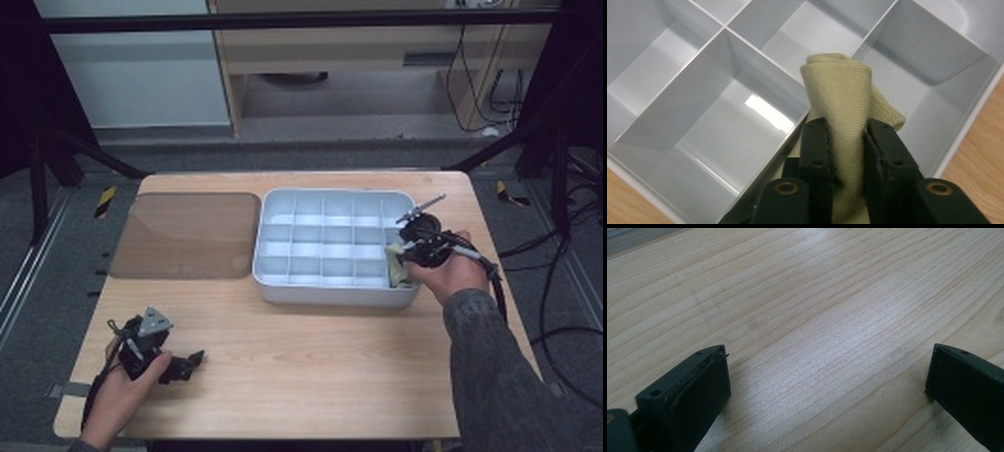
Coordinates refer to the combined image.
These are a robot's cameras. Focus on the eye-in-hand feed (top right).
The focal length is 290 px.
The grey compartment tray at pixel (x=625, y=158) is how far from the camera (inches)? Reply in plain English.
4.9 inches, roughly.
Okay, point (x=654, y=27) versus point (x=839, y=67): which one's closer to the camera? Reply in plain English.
That's point (x=839, y=67).
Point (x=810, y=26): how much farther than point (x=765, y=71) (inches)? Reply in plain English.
Looks like 1.8 inches.
